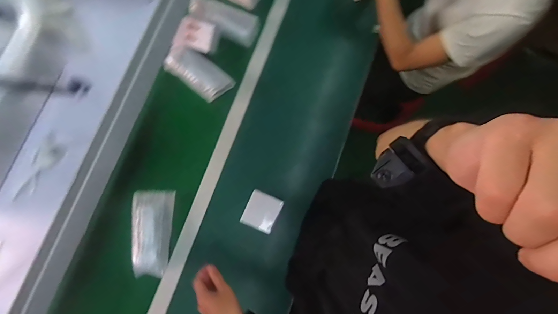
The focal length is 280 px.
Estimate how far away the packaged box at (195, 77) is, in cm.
78.3
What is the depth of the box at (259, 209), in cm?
60.1
